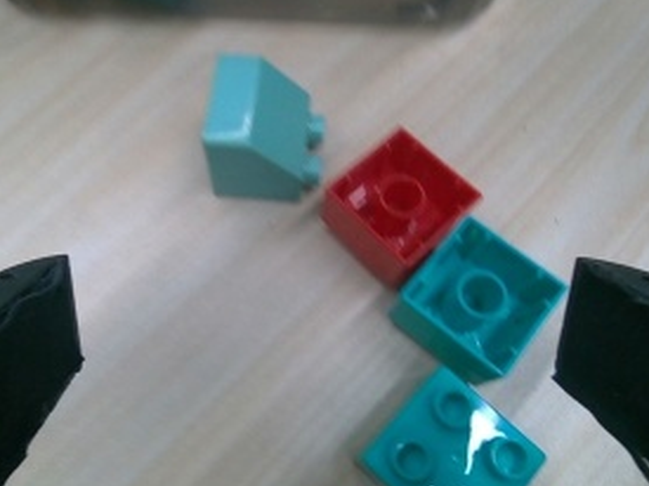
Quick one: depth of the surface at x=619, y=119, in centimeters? Depth: 19.0 cm.
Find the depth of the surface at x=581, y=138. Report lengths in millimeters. Somewhere near 186 mm.
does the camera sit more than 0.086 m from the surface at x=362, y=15 yep
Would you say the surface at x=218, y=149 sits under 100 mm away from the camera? nope
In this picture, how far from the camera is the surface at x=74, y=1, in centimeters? It's about 18.4 cm away.
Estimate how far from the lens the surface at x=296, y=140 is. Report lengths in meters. I'd estimate 0.155 m.
